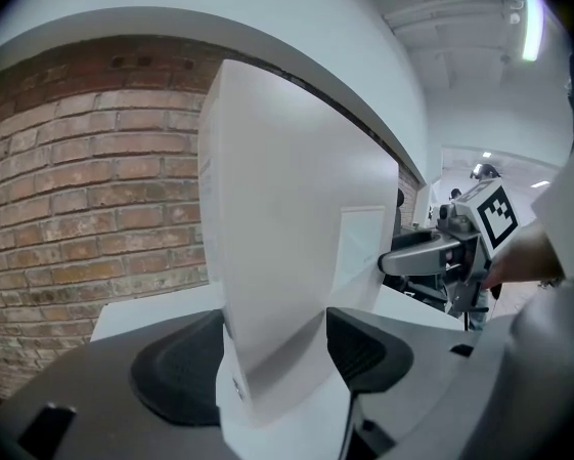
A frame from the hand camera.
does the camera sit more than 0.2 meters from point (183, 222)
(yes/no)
Yes
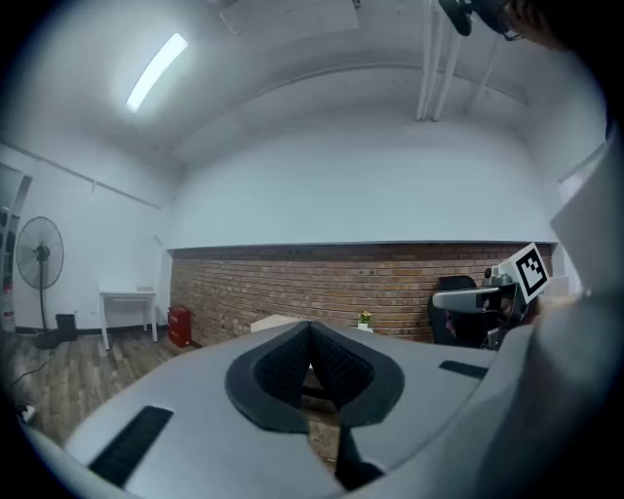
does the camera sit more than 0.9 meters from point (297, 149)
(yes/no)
Yes
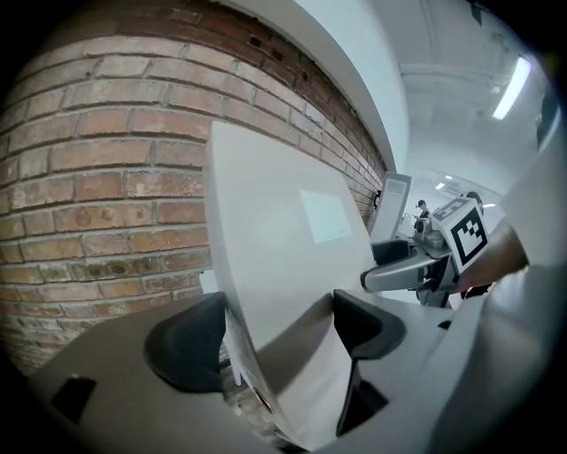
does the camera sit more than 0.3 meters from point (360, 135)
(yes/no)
Yes
